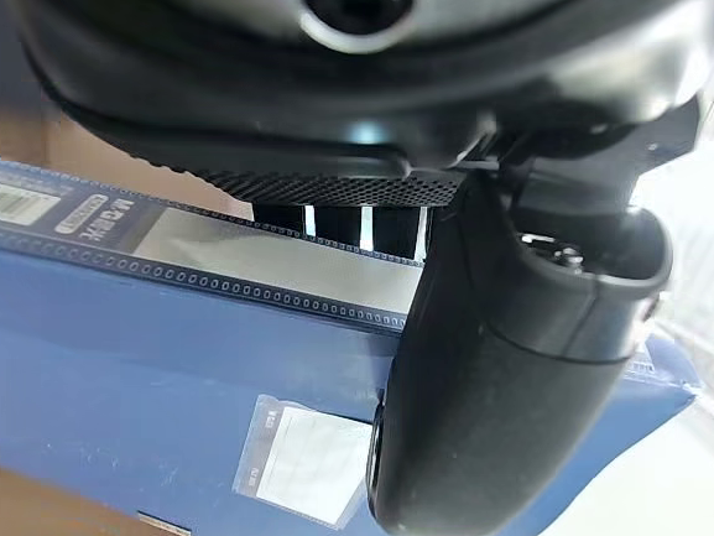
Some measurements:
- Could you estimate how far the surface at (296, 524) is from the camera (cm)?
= 15
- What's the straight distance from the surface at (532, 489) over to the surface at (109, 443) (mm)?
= 149
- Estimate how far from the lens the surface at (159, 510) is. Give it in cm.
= 16
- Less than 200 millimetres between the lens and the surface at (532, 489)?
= yep
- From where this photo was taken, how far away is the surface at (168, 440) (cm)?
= 13
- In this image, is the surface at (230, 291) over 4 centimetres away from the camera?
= yep
